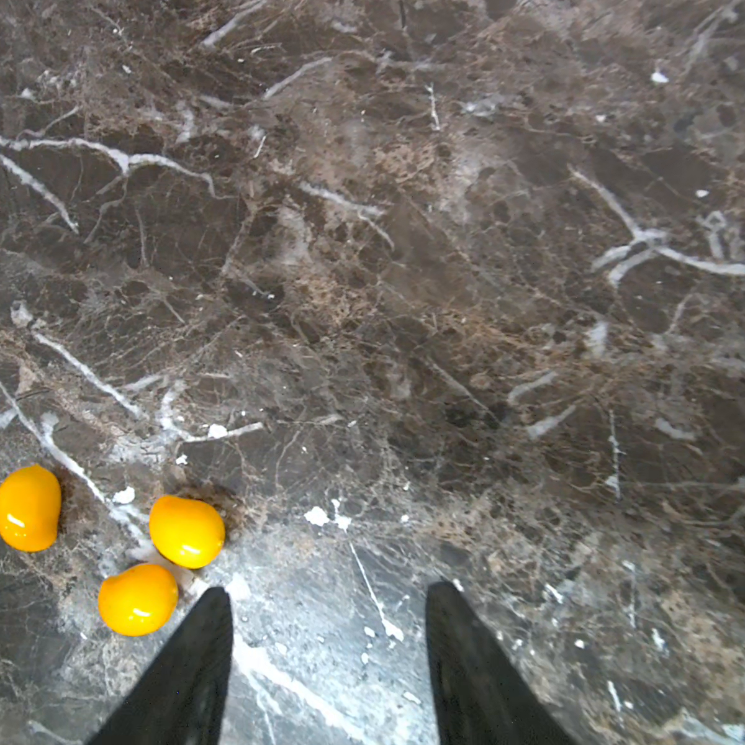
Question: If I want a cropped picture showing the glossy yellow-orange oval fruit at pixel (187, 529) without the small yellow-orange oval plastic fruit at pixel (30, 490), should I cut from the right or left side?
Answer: left

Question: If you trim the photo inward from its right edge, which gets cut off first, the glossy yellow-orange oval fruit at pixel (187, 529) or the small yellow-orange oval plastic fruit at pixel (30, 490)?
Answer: the glossy yellow-orange oval fruit

